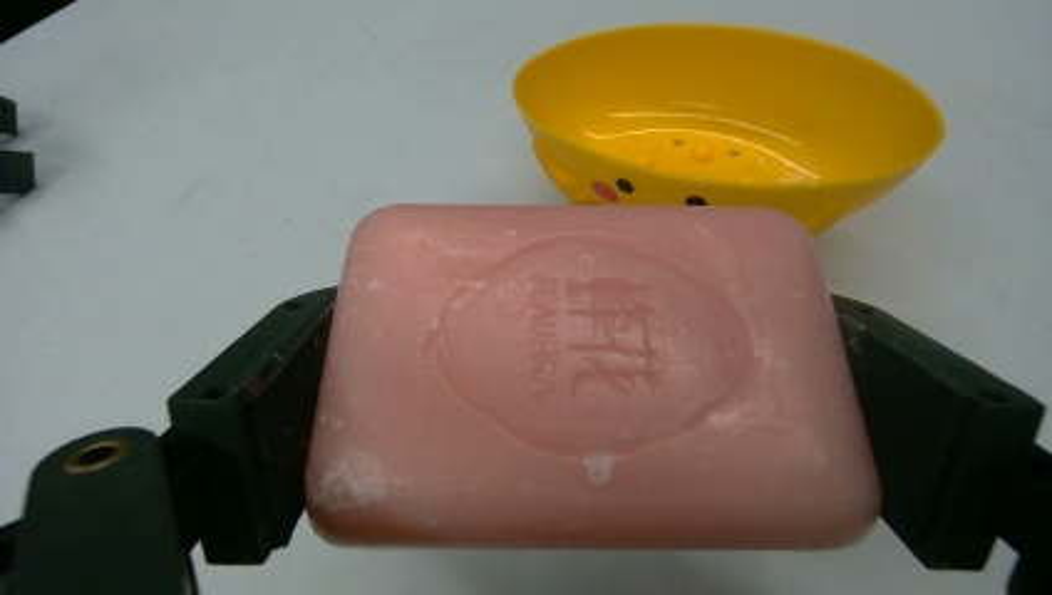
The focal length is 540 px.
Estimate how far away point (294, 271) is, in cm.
23.1
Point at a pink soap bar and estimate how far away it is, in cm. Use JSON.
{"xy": [589, 390], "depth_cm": 7.2}
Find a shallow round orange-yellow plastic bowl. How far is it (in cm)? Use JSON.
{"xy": [686, 115], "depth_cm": 19.8}
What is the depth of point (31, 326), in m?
0.240
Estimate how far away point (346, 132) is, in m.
0.282
